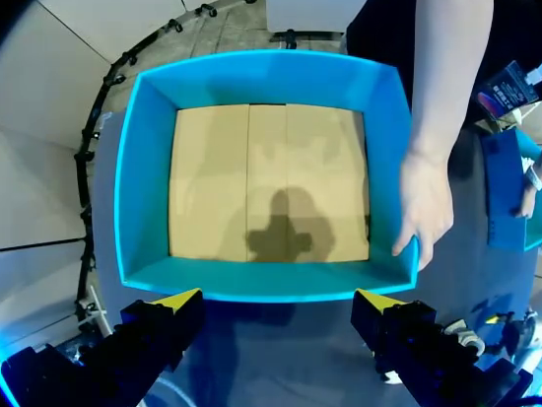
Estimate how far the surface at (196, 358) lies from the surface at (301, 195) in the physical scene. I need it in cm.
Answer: approximately 40.1 centimeters
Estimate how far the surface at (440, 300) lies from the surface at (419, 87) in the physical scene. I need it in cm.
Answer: approximately 44.8 centimeters
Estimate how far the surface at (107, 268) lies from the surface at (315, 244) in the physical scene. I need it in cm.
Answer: approximately 45.2 centimeters
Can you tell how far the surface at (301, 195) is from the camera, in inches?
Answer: approximately 13.3 inches
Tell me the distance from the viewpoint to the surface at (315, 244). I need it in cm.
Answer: approximately 33.3 centimeters
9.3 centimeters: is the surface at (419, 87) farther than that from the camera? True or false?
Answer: true
